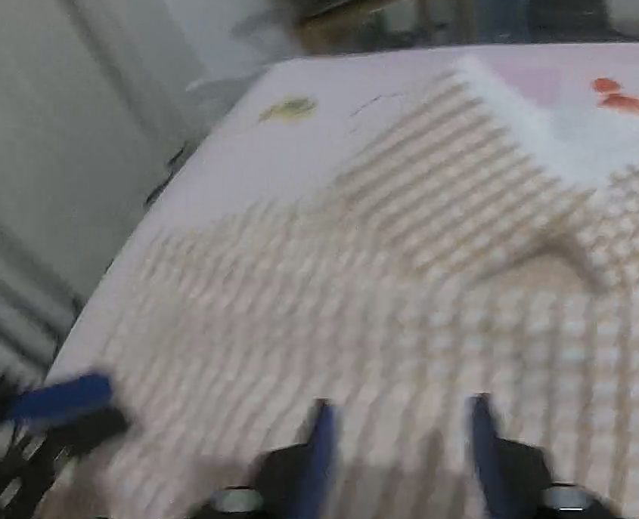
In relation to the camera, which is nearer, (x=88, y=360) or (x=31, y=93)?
(x=88, y=360)

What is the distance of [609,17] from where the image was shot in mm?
952

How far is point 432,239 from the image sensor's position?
0.728ft

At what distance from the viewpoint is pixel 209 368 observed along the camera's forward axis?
23.0 centimetres

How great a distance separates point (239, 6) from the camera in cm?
143.4

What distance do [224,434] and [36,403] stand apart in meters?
0.089

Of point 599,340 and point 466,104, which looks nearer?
point 599,340

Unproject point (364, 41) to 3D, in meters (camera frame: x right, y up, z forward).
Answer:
(0.123, 0.732, 1.424)

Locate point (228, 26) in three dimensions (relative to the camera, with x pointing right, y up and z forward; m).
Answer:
(-0.335, 0.788, 1.419)

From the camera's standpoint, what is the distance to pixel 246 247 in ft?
0.903

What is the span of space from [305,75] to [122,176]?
1074 mm

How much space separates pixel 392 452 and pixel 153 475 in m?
0.133

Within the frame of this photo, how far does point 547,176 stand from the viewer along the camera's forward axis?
21.2cm

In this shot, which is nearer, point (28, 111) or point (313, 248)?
point (313, 248)

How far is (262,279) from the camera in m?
0.252

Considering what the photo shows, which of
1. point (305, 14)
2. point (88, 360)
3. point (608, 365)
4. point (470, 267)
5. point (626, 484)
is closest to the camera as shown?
point (626, 484)

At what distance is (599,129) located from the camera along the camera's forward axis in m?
0.222

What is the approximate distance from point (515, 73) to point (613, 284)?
0.231 meters

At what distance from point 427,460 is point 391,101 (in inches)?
11.53

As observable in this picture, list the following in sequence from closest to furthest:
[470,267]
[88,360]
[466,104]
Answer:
[470,267] < [466,104] < [88,360]

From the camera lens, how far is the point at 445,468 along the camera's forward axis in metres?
0.148

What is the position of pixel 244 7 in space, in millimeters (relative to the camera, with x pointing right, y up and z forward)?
(-297, 890, 1456)

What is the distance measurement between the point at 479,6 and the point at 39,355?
1.674 m
